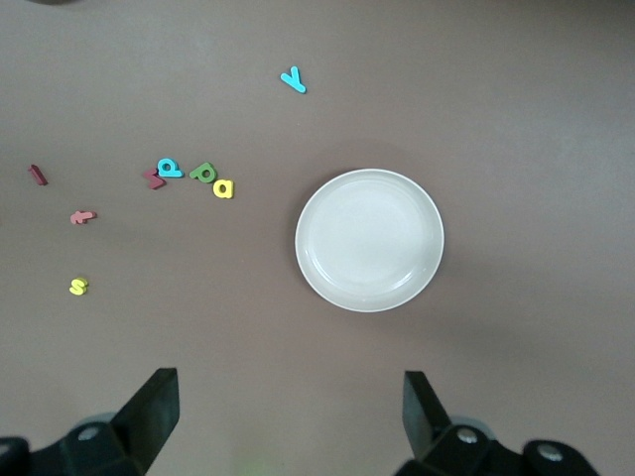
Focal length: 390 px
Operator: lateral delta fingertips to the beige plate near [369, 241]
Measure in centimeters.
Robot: From here, 8.3 cm right.
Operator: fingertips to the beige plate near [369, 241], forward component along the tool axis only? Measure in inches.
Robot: Close to 14.7 in.
